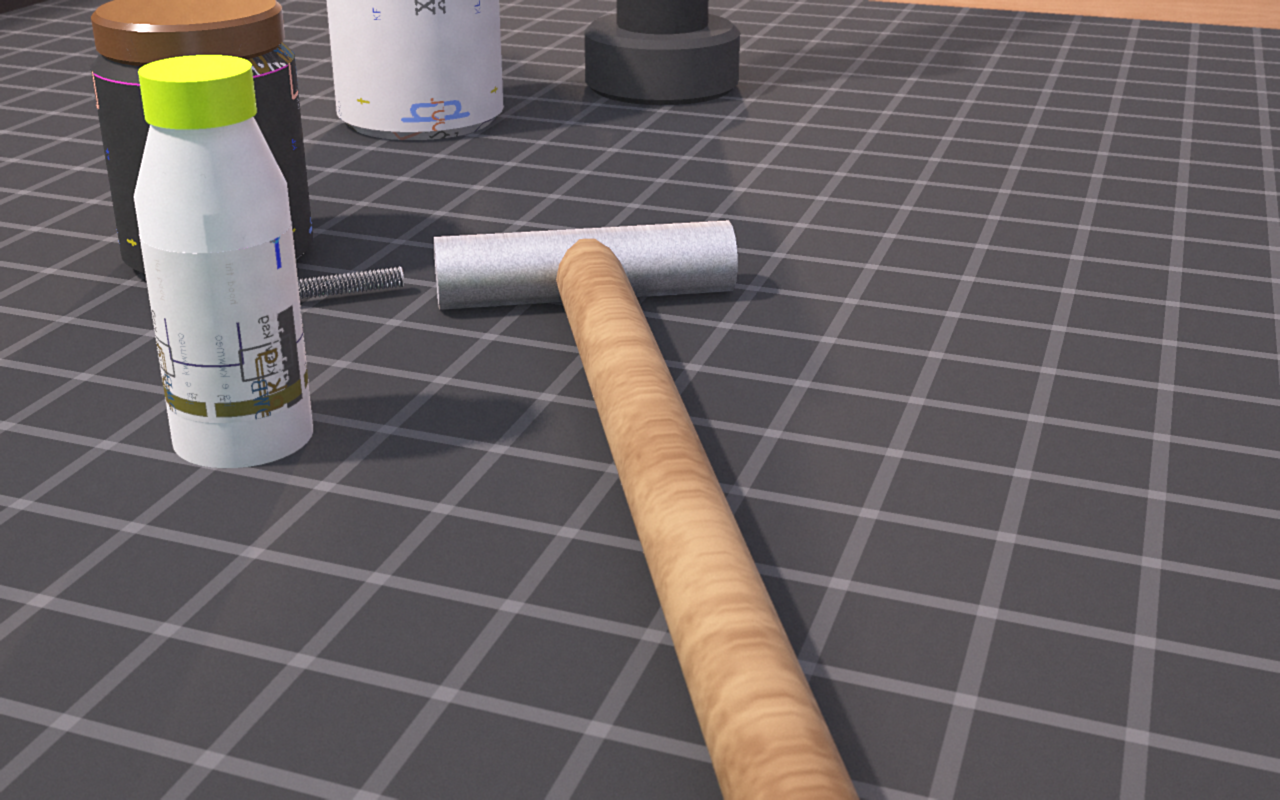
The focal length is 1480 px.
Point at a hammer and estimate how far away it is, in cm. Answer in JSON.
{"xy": [670, 483], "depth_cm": 38.1}
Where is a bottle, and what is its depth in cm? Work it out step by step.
Position in the image: (220, 267)
Edge pixels: (190, 56), (250, 465)
Size in the image = √((250 - 190)² + (465 - 56)²) = 413 px
Physical size ≈ 11.8 cm
Distance from the camera = focal length · physical size / size in the image = 1480 · 11.8 / 413 = 42.3 cm
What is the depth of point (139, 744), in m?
0.33
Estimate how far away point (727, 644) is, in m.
0.32
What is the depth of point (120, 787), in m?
0.31
